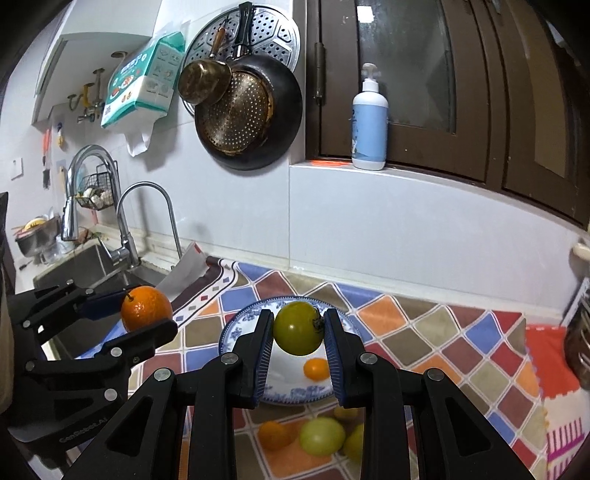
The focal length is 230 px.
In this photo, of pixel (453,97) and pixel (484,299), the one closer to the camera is pixel (453,97).
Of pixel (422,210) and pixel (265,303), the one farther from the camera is pixel (265,303).
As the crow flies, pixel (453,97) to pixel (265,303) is 53.5cm.
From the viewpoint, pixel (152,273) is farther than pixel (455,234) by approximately 22.3cm.
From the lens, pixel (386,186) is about 33.4cm away.
